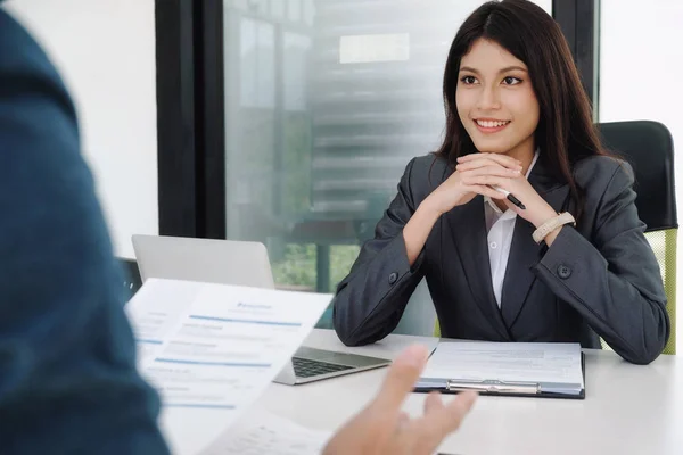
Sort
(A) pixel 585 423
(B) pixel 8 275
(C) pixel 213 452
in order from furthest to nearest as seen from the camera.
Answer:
(A) pixel 585 423, (C) pixel 213 452, (B) pixel 8 275

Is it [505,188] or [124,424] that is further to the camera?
[505,188]

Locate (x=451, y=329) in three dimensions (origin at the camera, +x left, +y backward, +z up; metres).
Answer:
(-0.25, -1.93, -0.24)

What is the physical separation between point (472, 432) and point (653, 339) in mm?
625

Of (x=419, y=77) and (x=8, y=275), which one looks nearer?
(x=8, y=275)

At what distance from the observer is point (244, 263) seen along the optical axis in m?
1.39

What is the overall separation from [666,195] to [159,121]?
1.98m

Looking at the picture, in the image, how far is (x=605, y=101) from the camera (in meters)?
2.74

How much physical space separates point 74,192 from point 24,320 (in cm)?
5

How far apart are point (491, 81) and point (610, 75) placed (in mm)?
1001

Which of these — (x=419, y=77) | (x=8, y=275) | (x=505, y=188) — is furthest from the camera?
(x=419, y=77)

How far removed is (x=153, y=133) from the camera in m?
3.29

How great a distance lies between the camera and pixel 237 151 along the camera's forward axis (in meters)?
3.33

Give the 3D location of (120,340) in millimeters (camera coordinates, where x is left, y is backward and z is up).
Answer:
(89, -334, -45)

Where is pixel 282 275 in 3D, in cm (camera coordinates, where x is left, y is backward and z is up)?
(23, -326, -19)

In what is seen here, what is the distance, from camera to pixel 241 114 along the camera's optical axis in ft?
10.9

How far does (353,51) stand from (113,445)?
2.86 m

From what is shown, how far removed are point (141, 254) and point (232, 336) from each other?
68cm

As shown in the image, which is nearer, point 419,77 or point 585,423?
point 585,423

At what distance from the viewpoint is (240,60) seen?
329cm

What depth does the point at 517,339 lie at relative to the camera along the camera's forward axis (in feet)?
6.04

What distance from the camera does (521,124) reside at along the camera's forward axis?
75.0 inches

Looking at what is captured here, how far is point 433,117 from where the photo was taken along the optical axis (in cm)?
300
